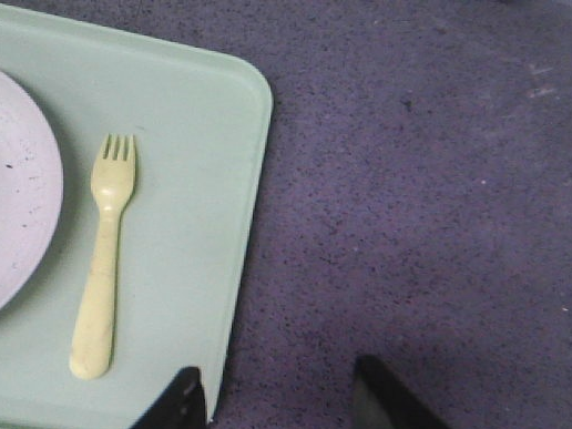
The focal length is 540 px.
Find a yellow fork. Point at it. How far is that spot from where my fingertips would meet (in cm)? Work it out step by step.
Where the fingertips would meet: at (287, 403), depth ≈ 11.7 cm
Yellow fork: at (113, 171), depth ≈ 35.0 cm
Forward = object depth − fingertip depth = 35.0 − 11.7 = 23.3 cm
Right of the fingertips ≈ -10.5 cm
Down from the fingertips ≈ -8.4 cm
Total distance = √(forward² + right² + down²) = √(23.3² + (-10.5)² + (-8.4)²) = 26.9 cm
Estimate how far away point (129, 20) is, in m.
0.389
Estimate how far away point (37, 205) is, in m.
0.335
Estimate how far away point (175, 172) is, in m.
0.360
